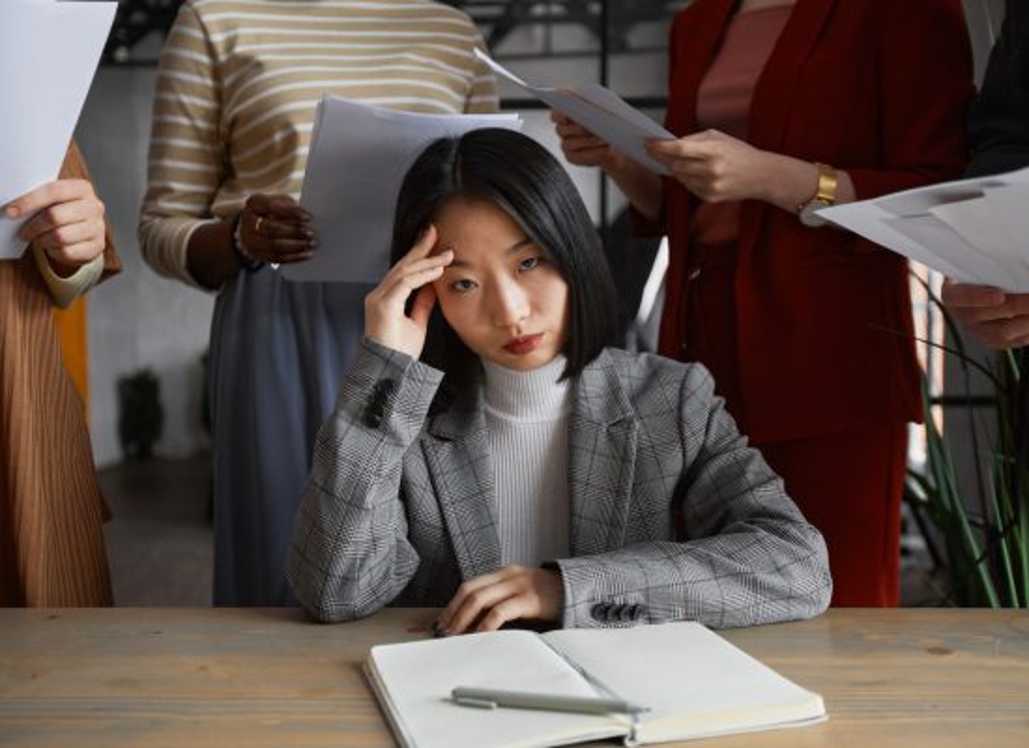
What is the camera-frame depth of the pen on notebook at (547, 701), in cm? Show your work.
Edges: (450, 695), (645, 711)
Actual size across the view ≈ 14.5 cm
Size in pixels = √((645 - 450)² + (711 - 695)²) = 196 px
Focal length ≈ 1260 px
Distance = focal length × actual size / size in pixels = 1260 × 14.5 / 196 = 93.2 cm
